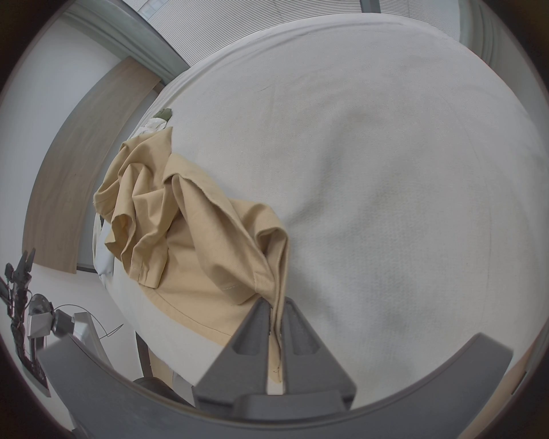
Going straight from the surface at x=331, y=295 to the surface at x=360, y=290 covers 20 mm.
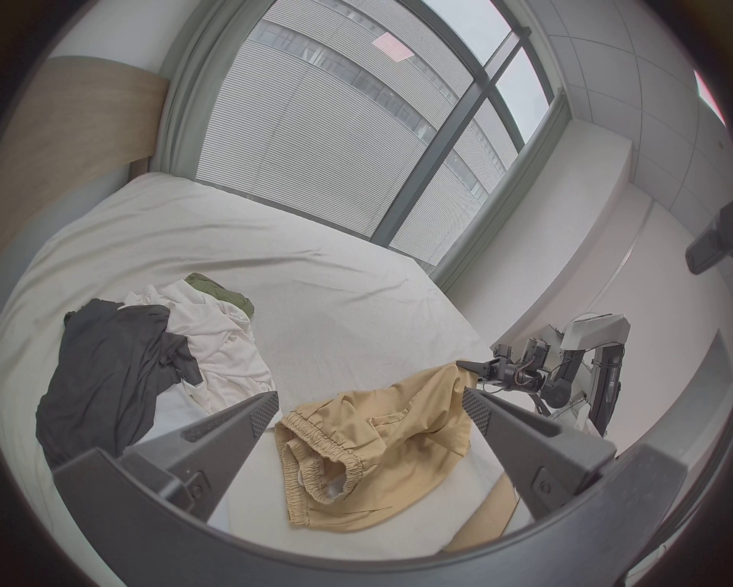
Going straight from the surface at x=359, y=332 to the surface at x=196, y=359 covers 415 mm.
